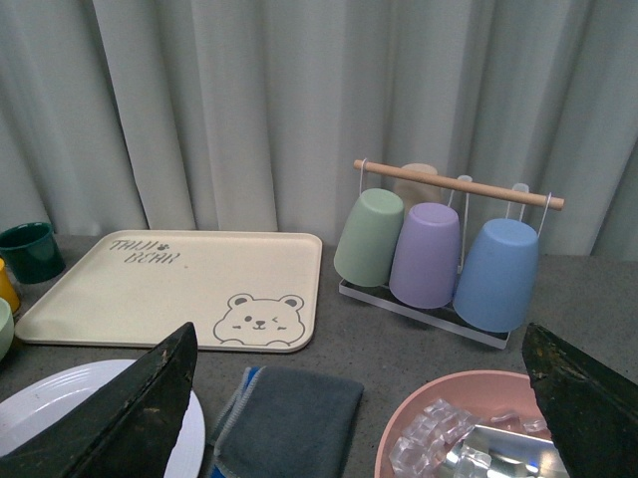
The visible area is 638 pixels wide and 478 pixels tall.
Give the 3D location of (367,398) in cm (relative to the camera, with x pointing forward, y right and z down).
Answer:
(41.6, 5.0, 16.3)

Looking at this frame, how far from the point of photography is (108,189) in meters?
0.669

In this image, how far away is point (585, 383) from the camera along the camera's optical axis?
0.265ft

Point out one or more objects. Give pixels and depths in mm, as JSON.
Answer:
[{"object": "cup rack", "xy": [469, 186], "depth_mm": 475}, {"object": "plate", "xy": [60, 391], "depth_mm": 401}]

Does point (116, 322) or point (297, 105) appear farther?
point (297, 105)

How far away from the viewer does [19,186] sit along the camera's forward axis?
674mm

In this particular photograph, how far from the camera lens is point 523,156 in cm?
58.5

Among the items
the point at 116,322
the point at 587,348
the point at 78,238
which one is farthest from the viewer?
the point at 78,238

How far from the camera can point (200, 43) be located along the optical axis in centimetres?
51.9

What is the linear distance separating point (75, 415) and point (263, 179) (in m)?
0.588

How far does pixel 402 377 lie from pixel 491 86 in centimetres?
44.1

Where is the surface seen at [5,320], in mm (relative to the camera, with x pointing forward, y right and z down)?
(457, -365, 89)

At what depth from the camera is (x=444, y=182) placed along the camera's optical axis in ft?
1.621

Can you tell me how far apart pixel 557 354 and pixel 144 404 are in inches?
3.43

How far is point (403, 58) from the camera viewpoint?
0.562m

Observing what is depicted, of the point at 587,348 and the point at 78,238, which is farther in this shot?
the point at 78,238

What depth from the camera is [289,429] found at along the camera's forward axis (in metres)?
0.368

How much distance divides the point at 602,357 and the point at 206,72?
61.7cm
